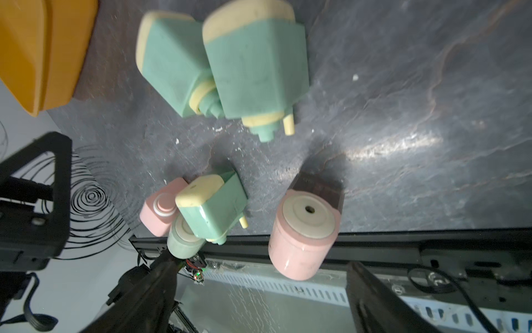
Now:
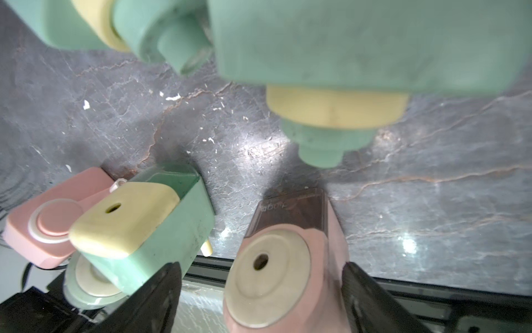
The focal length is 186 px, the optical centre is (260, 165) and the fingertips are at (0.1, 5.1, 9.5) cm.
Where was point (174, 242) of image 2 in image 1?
[222, 205]
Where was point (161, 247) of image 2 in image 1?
[215, 206]
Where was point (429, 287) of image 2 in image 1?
[396, 233]
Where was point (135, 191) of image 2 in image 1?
[202, 179]
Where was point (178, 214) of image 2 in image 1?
[224, 190]
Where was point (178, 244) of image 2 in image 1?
[224, 207]
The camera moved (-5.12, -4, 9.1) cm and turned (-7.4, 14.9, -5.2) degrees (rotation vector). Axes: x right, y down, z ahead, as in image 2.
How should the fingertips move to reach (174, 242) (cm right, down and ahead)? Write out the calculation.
Match in image 1: (222, 205)
Lens distortion: small
Corrected for the turn = (222, 205) rotated by (7.4, -14.9, 5.2) degrees = (166, 177)
Shift in y = 177 − 242 = -65 px
Pixels from centre = 177 − 165 = 12 px
Depth = (focal length × move down − pixels from centre × move ahead) ÷ shift = (186 × (-4) − 12 × 9.1) ÷ (-65) = (-744 − 109.2) ÷ (-65) = -853.2 ÷ (-65) = 13.1 cm
Right of the camera ≈ -6.1 cm
Down from the camera ≈ 5.0 cm
Offset = (right, down, depth) − fingertips = (-6.1, 5.0, 13.1) − (0.1, 5.1, 9.5) = (-6.2, -0.1, 3.6) cm
Between the fingers? no
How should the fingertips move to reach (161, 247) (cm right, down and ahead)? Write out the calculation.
Match in image 1: (215, 206)
Lens distortion: small
Corrected for the turn = (215, 206) rotated by (7.4, -14.9, 5.2) degrees = (158, 177)
Shift in y = 177 − 247 = -70 px
Pixels from centre = 177 − 165 = 12 px
Depth = (focal length × move down − pixels from centre × move ahead) ÷ shift = (186 × (-4) − 12 × 9.1) ÷ (-70) = (-744 − 109.2) ÷ (-70) = -853.2 ÷ (-70) = 12.2 cm
Right of the camera ≈ -6.5 cm
Down from the camera ≈ 5.0 cm
Offset = (right, down, depth) − fingertips = (-6.5, 5.0, 12.2) − (0.1, 5.1, 9.5) = (-6.6, -0.1, 2.7) cm
Between the fingers? no
